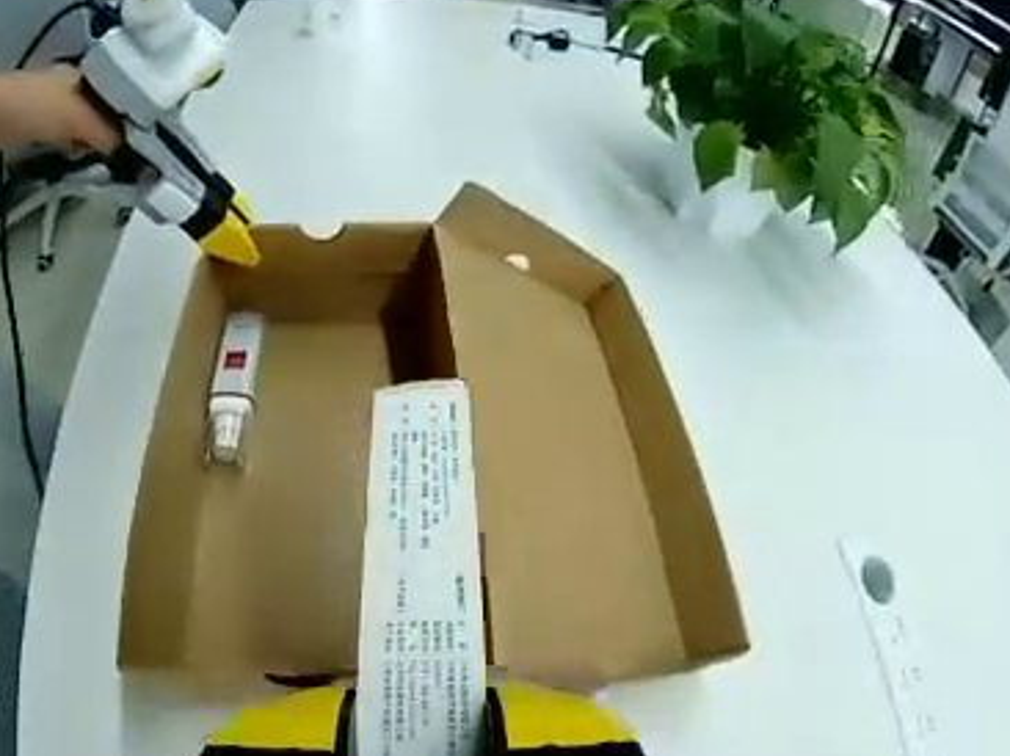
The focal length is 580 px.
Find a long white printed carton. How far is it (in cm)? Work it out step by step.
Pixel: (420, 583)
Edges: (360, 605), (481, 605)
Size in the image = 481 − 360 = 121 px
Physical size ≈ 2.7 cm
Distance = focal length × physical size ÷ size in the image = 580 × 2.7 ÷ 121 = 12.9 cm
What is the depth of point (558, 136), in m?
0.708
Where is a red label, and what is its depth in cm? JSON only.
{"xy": [235, 360], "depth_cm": 37.2}
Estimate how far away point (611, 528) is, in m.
0.317
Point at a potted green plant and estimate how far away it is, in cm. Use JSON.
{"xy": [765, 73], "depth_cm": 40.0}
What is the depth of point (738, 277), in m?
0.551
